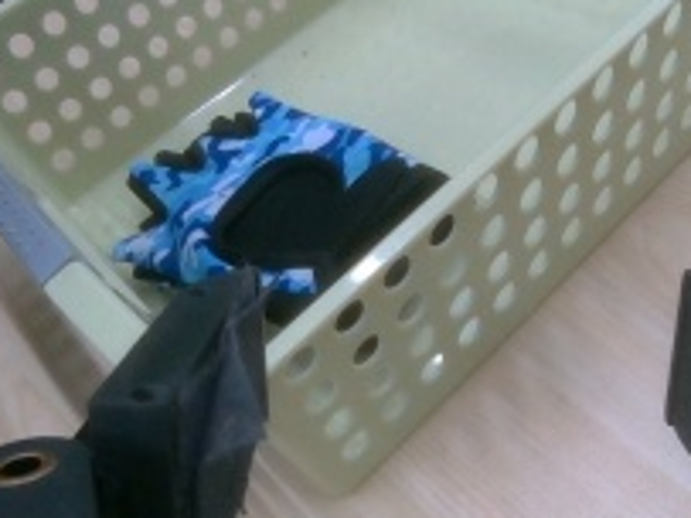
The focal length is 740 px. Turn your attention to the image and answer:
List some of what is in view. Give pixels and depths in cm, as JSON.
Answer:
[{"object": "basket", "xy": [634, 114], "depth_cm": 20.4}]

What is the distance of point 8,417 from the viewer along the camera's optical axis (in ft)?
0.892

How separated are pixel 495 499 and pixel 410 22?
226 mm

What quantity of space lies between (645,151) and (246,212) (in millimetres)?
132

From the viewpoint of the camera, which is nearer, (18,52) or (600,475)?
(600,475)

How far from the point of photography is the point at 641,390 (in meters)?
0.206

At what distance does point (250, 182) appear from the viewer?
266mm

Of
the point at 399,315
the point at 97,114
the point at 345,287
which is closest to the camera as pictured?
the point at 345,287

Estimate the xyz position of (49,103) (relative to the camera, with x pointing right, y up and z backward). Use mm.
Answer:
(-119, 62, -308)

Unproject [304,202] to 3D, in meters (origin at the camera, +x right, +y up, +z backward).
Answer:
(-0.014, 0.019, -0.259)

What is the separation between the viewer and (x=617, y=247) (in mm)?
237

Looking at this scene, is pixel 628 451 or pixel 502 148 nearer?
pixel 502 148

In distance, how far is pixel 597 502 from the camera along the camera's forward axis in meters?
0.192

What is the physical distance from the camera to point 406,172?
0.242 meters

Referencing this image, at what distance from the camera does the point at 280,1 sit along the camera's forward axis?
350 mm

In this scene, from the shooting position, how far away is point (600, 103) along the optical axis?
187 mm

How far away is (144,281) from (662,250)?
0.598ft

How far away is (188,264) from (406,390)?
0.089 m
